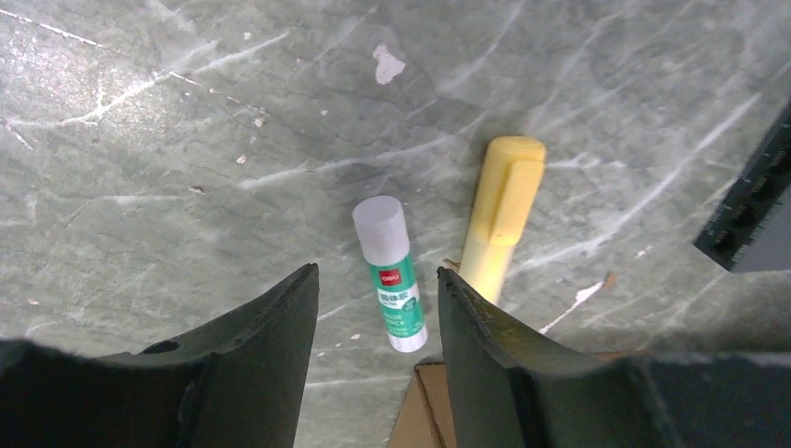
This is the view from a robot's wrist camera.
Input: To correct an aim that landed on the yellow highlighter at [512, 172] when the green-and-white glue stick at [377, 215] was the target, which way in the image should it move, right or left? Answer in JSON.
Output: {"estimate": "left"}
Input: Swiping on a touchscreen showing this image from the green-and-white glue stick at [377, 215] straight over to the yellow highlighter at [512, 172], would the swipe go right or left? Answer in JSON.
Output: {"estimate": "right"}
